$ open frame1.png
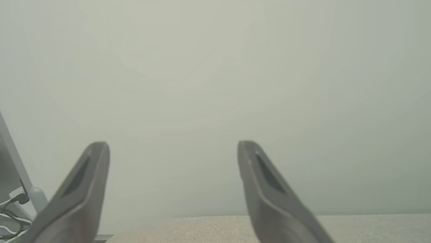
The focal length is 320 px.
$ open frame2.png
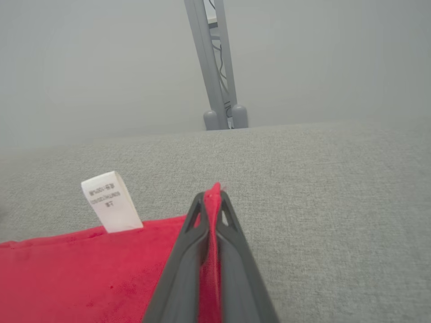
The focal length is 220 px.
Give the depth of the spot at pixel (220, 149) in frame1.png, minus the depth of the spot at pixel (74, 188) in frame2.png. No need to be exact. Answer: 17 inches
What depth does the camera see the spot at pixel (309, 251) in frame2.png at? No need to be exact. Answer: 6 inches
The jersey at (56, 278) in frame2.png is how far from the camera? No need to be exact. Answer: 6 inches
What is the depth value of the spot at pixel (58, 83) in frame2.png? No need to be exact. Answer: 24 inches
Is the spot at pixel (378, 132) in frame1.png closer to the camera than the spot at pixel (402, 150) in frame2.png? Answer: No
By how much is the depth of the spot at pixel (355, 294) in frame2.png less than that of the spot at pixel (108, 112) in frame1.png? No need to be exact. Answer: 22 inches
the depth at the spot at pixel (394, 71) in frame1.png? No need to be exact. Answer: 23 inches
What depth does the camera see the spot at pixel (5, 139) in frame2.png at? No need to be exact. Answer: 31 inches
